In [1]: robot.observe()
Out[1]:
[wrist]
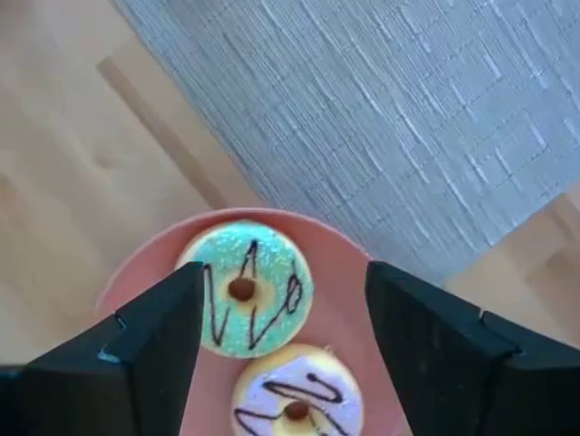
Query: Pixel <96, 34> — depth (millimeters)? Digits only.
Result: 233
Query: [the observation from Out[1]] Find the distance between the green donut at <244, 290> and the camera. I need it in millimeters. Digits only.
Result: 224
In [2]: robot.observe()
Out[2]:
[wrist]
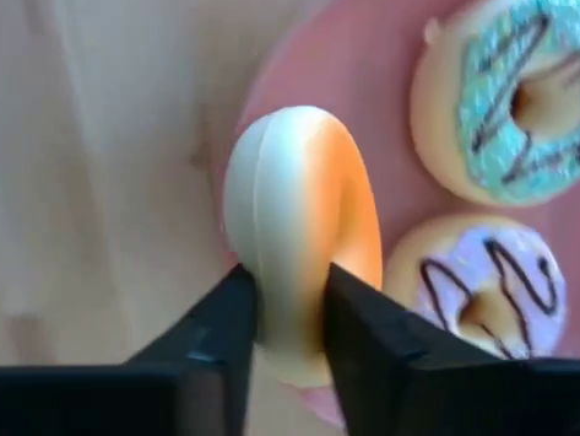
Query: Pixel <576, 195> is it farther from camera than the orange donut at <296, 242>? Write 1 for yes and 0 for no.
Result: 1
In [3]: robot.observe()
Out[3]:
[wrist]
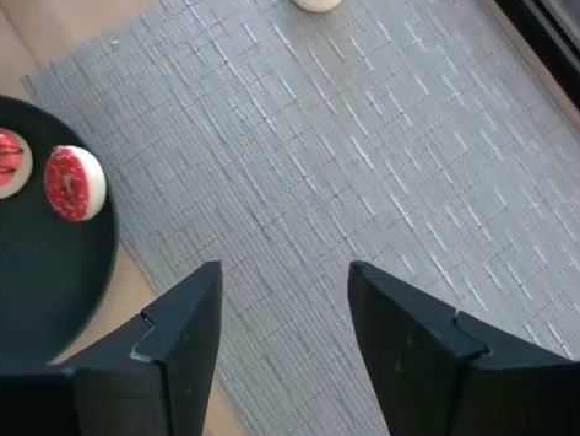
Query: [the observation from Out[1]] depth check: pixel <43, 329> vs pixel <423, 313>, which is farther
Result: pixel <43, 329>
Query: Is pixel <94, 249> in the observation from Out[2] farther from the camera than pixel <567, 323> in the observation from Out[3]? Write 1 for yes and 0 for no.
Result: 0
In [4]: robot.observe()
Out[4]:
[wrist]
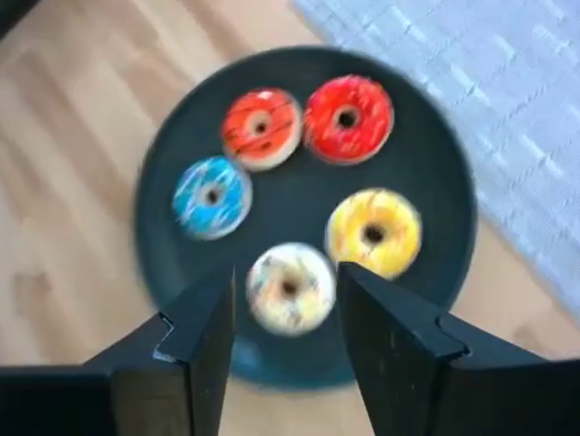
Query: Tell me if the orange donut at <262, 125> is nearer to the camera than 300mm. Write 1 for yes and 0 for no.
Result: 1
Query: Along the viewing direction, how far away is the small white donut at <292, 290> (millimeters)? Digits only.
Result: 228
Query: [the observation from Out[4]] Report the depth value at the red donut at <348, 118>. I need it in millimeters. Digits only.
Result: 235
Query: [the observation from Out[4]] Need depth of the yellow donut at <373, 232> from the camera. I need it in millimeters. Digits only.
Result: 225
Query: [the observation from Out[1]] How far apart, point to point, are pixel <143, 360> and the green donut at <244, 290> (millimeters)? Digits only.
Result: 166
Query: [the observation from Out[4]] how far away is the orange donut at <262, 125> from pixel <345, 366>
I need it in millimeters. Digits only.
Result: 147
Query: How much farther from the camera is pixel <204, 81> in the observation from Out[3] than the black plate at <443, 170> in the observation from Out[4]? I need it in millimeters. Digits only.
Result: 81
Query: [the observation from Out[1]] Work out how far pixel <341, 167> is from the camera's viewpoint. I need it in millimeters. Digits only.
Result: 263
